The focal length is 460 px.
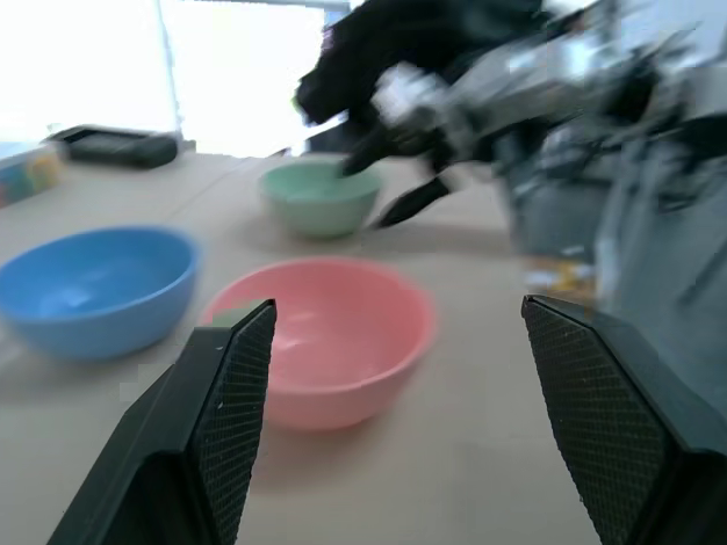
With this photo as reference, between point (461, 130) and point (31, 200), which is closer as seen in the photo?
point (461, 130)

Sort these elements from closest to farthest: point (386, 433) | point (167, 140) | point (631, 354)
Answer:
point (631, 354) < point (386, 433) < point (167, 140)

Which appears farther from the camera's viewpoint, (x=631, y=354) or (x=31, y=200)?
(x=31, y=200)

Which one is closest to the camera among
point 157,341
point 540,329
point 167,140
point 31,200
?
point 540,329

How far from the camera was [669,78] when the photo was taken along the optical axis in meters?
0.357

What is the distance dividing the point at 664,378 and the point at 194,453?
0.066 meters

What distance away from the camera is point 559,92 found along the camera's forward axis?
13.27 inches

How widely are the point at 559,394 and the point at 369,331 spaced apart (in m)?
0.229

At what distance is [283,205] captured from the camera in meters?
0.441

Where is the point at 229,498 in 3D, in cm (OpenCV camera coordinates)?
(-2.1, 3.5, 7.0)

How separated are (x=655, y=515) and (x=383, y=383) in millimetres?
167

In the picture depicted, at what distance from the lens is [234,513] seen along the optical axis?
0.236 feet

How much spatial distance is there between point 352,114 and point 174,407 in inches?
14.08

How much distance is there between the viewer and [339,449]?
0.250 m

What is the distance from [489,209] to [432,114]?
232 mm

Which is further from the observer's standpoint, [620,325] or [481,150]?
[481,150]

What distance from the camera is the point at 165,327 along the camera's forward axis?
317 mm

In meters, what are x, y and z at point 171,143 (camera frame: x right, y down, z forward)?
(-0.309, -0.208, 0.734)

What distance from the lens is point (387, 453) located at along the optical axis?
24.7 cm

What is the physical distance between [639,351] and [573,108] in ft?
1.090

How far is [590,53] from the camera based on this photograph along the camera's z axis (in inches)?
13.47

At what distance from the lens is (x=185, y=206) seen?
0.559 metres

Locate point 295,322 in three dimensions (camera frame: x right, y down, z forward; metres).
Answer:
(-0.050, 0.037, 0.336)
